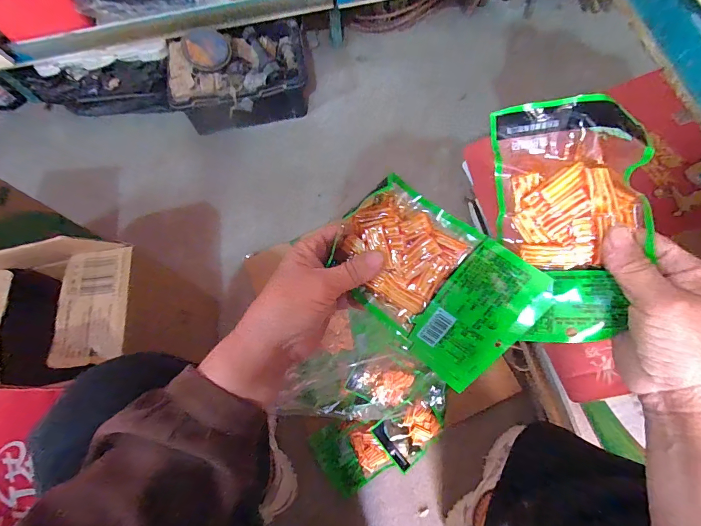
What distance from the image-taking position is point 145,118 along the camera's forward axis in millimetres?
1015

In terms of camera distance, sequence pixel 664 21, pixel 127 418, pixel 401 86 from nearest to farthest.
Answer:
pixel 127 418
pixel 664 21
pixel 401 86

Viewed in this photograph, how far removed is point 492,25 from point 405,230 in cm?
117.1

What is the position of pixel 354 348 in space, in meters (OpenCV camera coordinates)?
(0.009, 0.165, 0.671)

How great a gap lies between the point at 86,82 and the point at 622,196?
1.282m

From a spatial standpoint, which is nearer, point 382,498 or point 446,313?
point 446,313

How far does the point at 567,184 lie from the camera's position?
0.245 metres

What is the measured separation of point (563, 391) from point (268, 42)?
105.6cm

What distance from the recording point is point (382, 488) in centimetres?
64.3

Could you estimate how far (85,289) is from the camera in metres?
0.489

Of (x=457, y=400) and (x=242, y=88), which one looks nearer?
(x=457, y=400)

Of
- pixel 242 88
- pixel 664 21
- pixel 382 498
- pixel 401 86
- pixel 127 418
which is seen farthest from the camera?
pixel 401 86

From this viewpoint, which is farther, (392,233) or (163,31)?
(163,31)

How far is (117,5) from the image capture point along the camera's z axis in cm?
93.2

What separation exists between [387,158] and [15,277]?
0.752 meters

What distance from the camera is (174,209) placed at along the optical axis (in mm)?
974

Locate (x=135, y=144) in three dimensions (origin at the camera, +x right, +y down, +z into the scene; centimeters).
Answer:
(-64.0, -35.2, 104.3)

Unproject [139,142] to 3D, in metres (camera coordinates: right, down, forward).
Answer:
(-0.626, -0.358, 1.036)

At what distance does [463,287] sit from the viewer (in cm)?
25.3

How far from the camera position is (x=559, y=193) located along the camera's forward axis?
0.246 metres

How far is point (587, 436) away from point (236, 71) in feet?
3.471

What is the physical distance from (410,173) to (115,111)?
2.847 feet

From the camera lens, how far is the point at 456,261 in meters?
0.250
